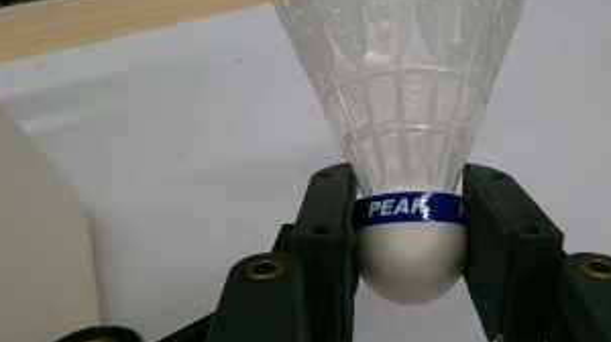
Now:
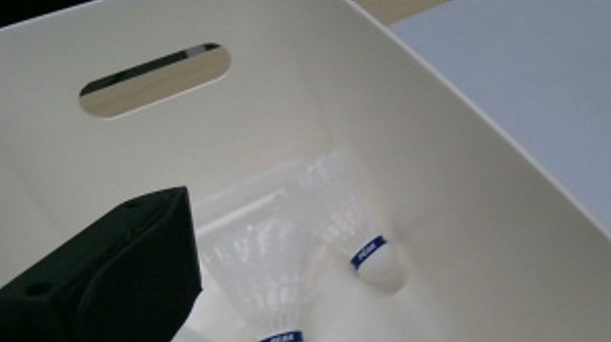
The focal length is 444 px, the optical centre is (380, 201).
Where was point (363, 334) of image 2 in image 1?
out of view
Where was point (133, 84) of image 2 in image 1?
out of view
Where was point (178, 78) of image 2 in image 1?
[0, 26]
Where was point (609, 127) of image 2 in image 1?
out of view
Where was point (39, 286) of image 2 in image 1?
on the gripper
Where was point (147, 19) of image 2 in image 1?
out of view
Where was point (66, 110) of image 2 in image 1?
out of view
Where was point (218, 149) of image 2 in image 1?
out of view
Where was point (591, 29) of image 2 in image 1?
out of view
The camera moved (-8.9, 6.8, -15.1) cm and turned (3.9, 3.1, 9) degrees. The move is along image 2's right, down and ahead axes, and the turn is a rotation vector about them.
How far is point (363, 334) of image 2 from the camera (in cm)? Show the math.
Match in image 1: out of view, so can't triangulate
Estimated depth ≈ 25.8 cm
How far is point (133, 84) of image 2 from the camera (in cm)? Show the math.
Match in image 1: out of view, so can't triangulate
Estimated depth ≈ 43.9 cm
